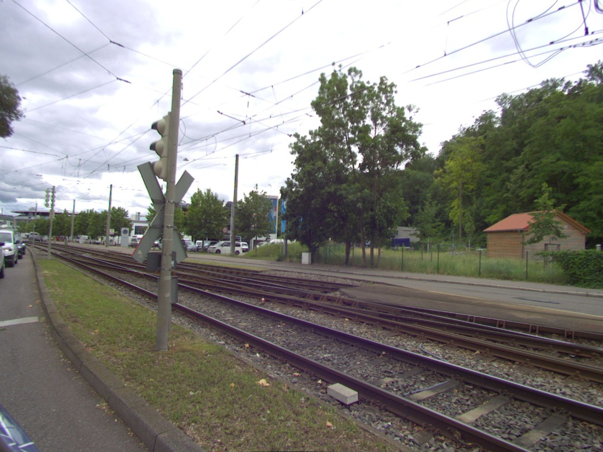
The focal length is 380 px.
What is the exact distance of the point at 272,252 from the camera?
4307cm

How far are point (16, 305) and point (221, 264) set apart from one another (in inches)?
596

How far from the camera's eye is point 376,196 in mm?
25816

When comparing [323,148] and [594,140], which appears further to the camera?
[594,140]

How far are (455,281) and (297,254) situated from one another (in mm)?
18113

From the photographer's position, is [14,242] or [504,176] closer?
[14,242]

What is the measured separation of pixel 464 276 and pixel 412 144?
926cm

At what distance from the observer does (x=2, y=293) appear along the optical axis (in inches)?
364

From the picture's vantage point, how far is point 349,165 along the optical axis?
3007 cm

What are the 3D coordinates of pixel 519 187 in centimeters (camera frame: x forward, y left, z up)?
(5504, -3150, 550)

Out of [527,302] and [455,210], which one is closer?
[527,302]

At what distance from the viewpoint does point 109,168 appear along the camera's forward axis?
103ft

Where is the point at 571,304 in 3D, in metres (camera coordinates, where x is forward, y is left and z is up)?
(11.29, -7.96, -2.27)

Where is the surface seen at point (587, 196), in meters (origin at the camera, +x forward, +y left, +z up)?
(49.40, -36.94, 3.67)

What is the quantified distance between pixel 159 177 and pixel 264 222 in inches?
1379

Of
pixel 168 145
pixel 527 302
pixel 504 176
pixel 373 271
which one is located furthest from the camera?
pixel 504 176

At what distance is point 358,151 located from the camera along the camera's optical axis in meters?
25.8

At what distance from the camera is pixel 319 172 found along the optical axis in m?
25.0

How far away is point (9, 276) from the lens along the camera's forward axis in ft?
44.4

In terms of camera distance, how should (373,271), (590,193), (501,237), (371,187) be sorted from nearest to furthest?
1. (373,271)
2. (371,187)
3. (501,237)
4. (590,193)

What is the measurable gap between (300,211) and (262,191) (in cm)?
1087

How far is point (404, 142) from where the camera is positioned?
25.8 m

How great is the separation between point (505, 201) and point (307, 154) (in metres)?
51.0
